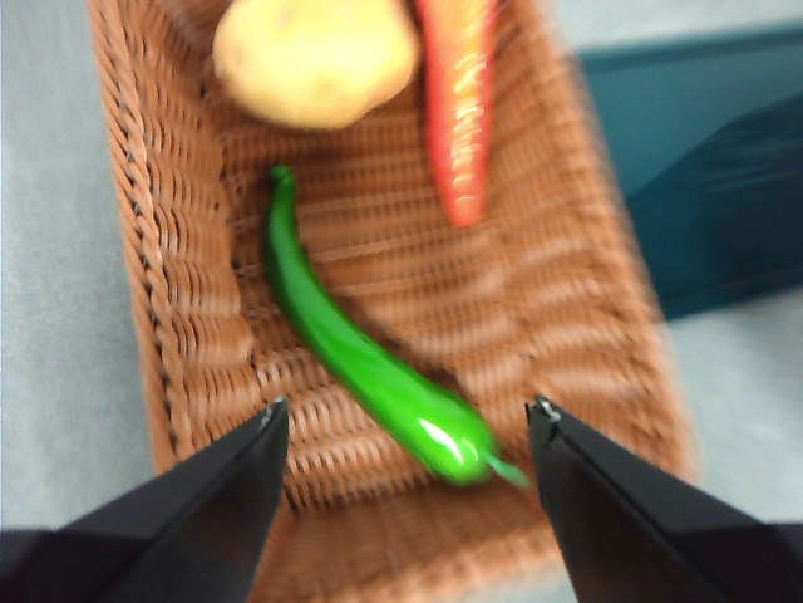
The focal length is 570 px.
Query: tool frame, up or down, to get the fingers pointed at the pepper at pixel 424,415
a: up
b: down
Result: b
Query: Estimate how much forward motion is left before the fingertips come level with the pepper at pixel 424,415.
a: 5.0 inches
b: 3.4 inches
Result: b
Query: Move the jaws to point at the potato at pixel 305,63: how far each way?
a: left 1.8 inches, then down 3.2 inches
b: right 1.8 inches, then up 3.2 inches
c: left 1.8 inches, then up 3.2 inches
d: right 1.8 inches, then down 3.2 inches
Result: c
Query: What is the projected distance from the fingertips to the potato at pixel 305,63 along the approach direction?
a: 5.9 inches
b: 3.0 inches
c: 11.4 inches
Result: a
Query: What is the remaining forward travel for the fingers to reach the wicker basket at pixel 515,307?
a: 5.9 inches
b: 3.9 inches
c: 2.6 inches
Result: a
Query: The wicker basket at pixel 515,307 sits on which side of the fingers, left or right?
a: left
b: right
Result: b
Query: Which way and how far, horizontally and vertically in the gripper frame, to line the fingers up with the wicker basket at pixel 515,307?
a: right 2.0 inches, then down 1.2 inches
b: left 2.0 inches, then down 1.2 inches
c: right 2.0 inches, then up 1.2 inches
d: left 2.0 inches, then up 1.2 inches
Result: a
